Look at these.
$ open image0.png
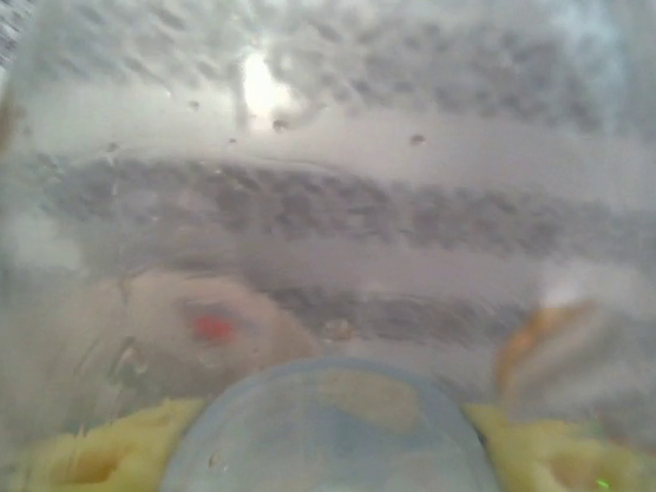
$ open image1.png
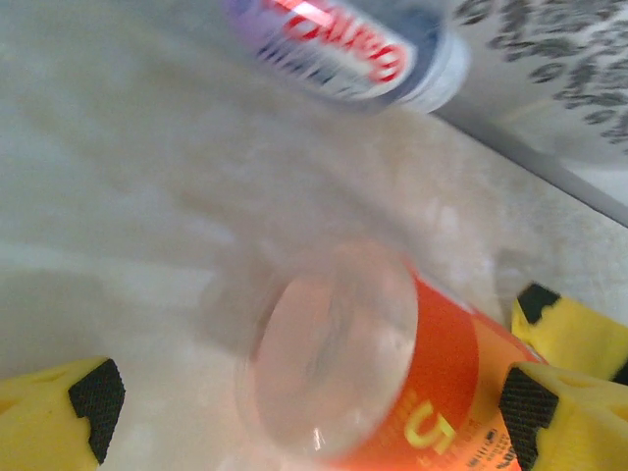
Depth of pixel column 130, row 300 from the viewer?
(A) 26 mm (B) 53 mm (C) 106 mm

(C) 106 mm

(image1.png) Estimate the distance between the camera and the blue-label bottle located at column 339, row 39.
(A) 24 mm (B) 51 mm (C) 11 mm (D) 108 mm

(D) 108 mm

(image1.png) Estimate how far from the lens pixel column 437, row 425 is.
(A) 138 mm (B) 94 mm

(B) 94 mm

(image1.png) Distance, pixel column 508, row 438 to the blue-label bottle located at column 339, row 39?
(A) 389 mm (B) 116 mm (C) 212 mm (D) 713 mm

(B) 116 mm

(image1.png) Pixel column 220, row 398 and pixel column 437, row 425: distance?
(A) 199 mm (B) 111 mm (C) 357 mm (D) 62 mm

(D) 62 mm

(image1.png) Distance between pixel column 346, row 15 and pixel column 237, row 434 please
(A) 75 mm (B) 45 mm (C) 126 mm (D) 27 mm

(C) 126 mm

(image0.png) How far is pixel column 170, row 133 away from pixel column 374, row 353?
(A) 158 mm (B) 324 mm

(B) 324 mm

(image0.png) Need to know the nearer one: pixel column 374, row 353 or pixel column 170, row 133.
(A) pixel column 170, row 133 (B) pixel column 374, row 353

(A) pixel column 170, row 133

